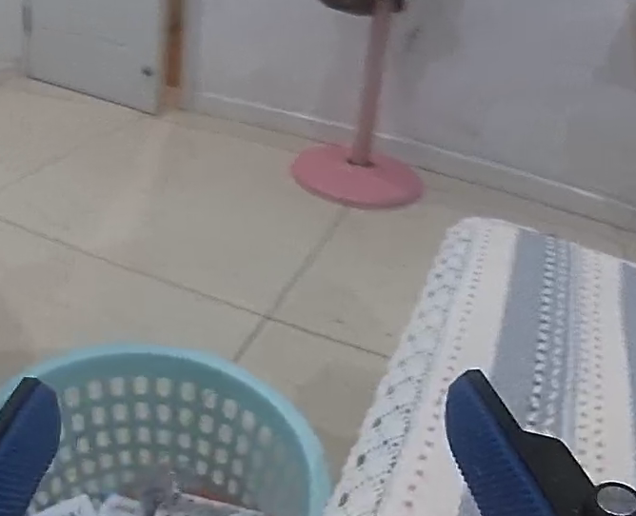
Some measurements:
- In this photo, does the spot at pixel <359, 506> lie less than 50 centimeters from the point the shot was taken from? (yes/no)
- yes
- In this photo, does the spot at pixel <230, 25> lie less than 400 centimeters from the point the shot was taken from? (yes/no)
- yes
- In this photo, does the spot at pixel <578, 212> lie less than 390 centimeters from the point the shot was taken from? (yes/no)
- yes
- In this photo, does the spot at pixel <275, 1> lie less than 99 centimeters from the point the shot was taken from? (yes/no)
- no
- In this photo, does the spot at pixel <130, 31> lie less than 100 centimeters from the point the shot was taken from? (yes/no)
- no
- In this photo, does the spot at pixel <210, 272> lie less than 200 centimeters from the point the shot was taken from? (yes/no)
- yes
